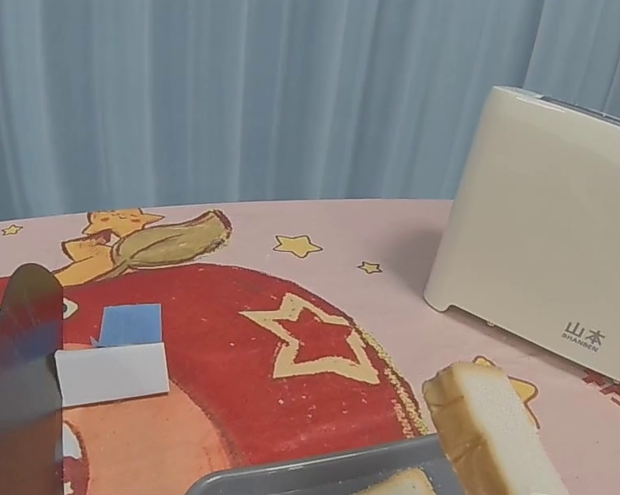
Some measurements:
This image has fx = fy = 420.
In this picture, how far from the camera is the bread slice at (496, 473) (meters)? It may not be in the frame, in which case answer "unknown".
About 0.081 m.

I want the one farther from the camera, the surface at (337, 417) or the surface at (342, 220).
The surface at (342, 220).

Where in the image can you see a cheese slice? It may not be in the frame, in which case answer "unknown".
unknown

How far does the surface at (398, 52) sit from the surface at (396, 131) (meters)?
About 0.194 m.

